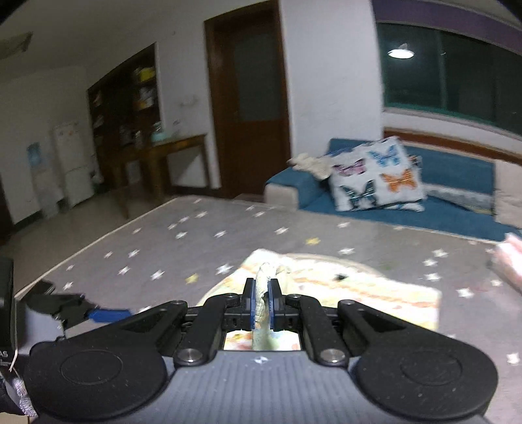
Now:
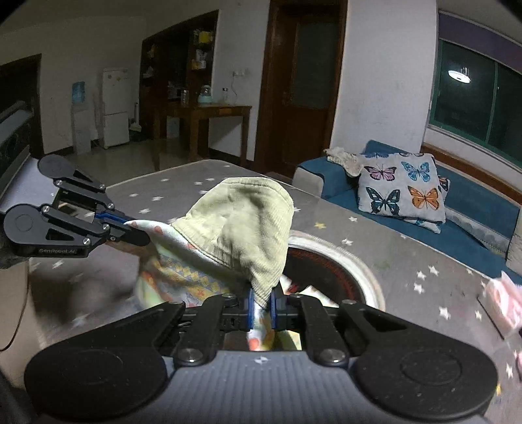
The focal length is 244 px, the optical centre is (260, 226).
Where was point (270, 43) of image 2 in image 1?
[212, 66]
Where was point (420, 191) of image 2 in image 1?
[393, 175]
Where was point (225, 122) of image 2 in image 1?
[184, 155]
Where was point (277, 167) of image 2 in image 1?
[244, 187]
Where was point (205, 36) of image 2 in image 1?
[147, 73]
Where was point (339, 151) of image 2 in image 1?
[303, 157]
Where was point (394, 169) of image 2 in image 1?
[362, 161]
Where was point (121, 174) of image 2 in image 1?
[93, 230]
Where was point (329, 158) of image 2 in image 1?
[295, 167]
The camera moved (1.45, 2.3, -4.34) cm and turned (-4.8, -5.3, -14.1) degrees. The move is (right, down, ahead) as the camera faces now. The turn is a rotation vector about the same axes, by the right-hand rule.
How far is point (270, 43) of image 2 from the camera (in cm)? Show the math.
Match in image 1: (212, 66)
Lens distortion: too large to triangulate
Estimated depth ≈ 193.2 cm
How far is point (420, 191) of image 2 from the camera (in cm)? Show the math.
Match in image 1: (393, 175)
Lens distortion: too large to triangulate
Estimated depth ≈ 127.2 cm
